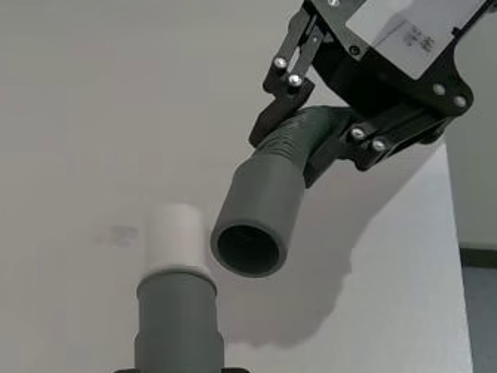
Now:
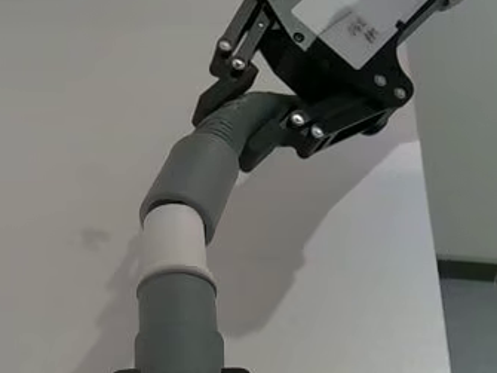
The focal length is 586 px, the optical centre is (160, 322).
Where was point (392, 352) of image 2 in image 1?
[414, 345]
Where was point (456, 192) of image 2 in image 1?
[488, 180]
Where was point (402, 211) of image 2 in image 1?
[426, 205]
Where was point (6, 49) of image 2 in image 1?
[36, 52]
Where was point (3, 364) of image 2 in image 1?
[37, 359]
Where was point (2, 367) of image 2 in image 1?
[36, 362]
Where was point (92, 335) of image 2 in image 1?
[121, 330]
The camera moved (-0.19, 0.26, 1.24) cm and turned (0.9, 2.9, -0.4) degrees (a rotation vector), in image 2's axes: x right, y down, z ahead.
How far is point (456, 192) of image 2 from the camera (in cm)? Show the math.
Match in image 1: (488, 180)
Lens distortion: small
Without the rotation = (488, 180) rotated by (-0.9, -2.9, 0.4) degrees = (450, 195)
Disparity in x = 450 - 456 = -6 px, too small to triangulate
Depth by eye: about 104.3 cm
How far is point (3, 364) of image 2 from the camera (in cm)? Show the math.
Match in image 1: (37, 359)
Lens distortion: small
Without the rotation = (37, 359) rotated by (-0.9, -2.9, 0.4) degrees = (5, 368)
Disparity in y = 368 - 364 = 4 px, too small to triangulate
Depth by eye: about 31.1 cm
